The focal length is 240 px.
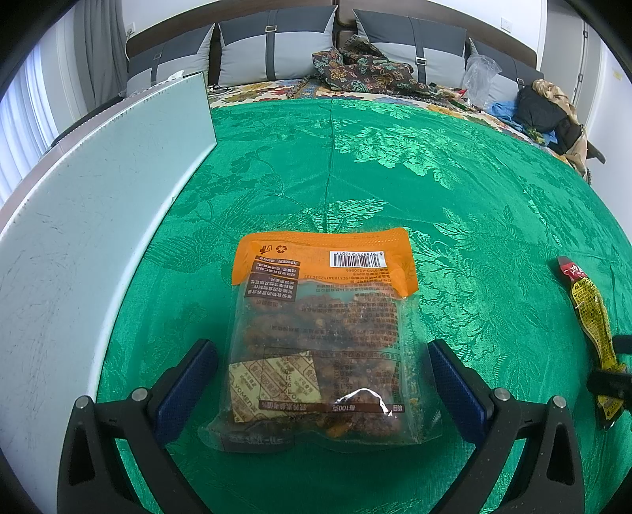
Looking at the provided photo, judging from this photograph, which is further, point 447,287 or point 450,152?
point 450,152

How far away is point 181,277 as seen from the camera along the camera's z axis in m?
0.137

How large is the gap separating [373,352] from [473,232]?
0.134 metres

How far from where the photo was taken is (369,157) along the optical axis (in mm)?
220

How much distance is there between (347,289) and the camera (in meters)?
0.122

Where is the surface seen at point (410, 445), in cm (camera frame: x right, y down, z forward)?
(4.1, 7.7, 8.3)

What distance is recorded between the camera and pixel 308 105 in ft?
1.097

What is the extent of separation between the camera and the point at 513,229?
6.54 inches

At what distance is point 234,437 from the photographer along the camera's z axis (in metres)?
0.077

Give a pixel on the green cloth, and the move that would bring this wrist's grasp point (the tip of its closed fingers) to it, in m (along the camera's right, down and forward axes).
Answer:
[395, 178], offset (0.068, -0.118, 0.068)

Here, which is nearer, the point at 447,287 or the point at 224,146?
the point at 447,287

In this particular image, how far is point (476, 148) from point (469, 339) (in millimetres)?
304

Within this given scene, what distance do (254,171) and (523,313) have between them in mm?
246

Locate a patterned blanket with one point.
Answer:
[355,67]

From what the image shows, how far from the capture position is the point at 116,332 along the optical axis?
4.40 inches

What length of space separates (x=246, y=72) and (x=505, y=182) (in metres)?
1.129

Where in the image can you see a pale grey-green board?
(98,197)

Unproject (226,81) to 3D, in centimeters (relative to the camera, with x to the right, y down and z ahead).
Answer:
(-43.9, -89.5, 82.4)

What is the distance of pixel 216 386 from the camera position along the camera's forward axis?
0.328 ft

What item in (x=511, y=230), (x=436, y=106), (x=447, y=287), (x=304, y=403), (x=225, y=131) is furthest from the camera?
(x=436, y=106)

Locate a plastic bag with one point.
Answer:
(479,75)
